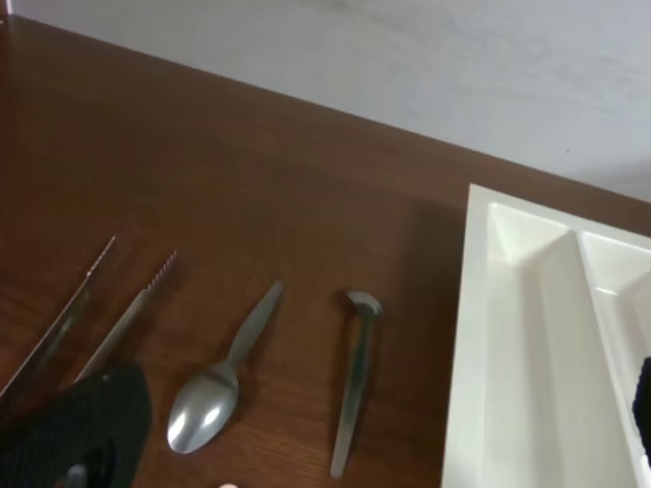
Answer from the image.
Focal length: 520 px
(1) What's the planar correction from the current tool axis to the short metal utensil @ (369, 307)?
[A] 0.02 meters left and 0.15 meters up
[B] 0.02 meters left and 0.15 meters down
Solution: B
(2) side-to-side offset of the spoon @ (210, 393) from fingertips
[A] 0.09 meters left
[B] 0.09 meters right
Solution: A
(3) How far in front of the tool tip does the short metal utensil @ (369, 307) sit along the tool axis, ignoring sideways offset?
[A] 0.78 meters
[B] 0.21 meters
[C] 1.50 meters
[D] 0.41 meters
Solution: B
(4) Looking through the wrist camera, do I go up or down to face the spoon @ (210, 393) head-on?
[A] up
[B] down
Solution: B
